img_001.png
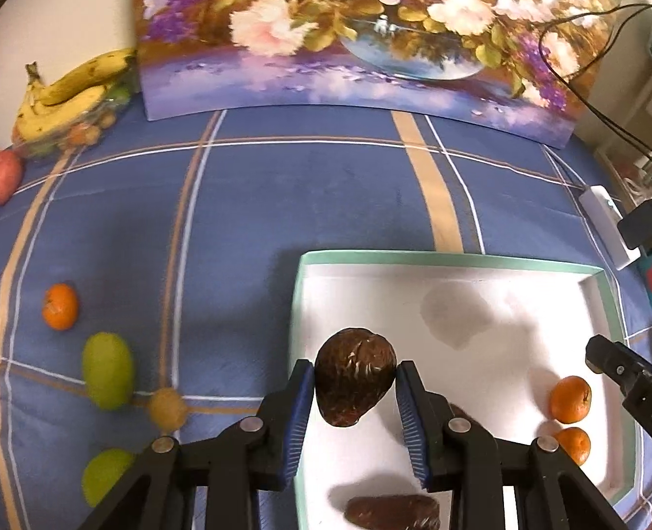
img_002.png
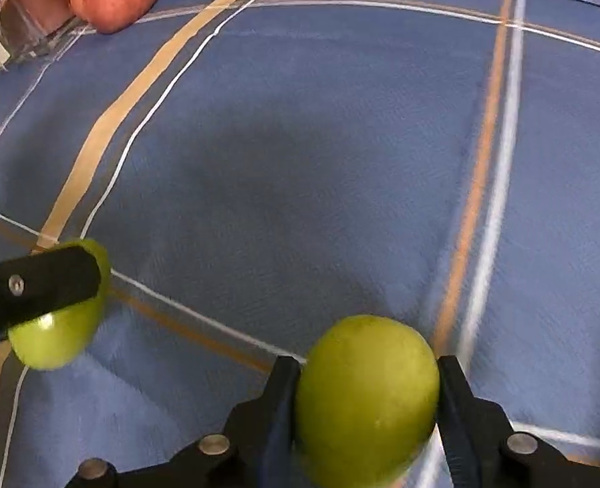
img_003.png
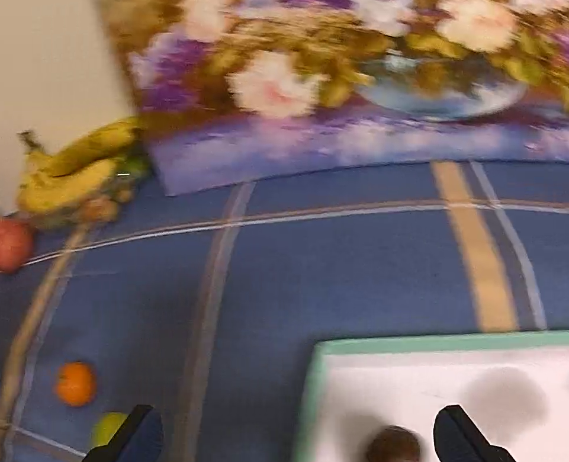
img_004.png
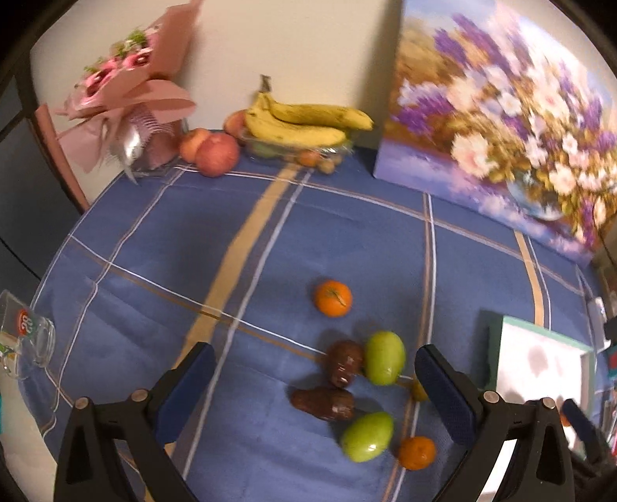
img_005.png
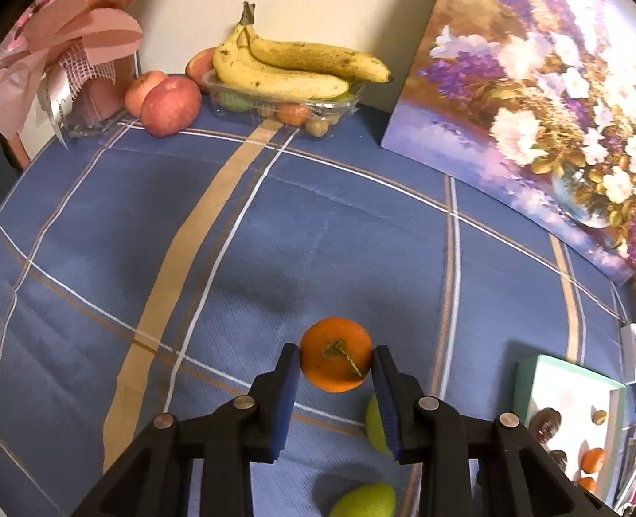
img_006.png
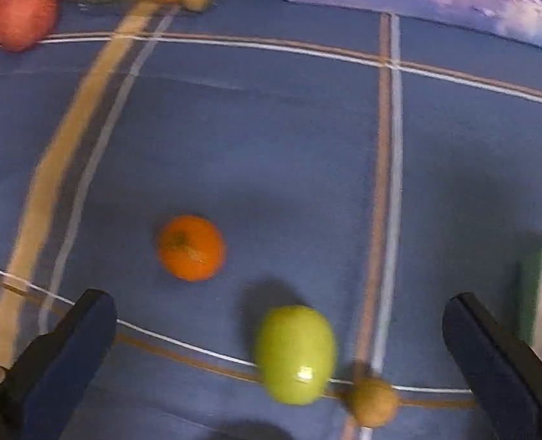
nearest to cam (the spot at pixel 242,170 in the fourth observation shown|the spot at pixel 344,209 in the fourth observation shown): spot at pixel 344,209 in the fourth observation shown
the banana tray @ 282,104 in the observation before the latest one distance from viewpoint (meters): 0.28
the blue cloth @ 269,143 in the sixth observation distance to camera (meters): 0.25
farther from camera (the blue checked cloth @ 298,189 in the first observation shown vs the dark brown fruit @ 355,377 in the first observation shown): blue checked cloth
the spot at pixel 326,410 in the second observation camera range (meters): 0.09
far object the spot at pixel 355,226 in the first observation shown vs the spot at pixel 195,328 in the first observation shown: spot at pixel 355,226 in the first observation shown
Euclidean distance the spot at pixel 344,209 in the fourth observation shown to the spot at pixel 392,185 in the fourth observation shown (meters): 0.11
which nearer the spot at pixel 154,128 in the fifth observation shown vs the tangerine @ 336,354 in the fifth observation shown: tangerine @ 336,354 in the fifth observation shown
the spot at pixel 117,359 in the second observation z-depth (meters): 0.17
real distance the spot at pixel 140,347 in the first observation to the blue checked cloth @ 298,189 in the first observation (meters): 0.17
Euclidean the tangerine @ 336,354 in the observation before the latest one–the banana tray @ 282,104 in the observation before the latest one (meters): 0.28
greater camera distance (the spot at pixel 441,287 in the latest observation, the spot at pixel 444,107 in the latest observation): spot at pixel 444,107 in the latest observation
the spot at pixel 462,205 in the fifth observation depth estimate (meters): 0.28
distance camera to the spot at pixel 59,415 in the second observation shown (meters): 0.16
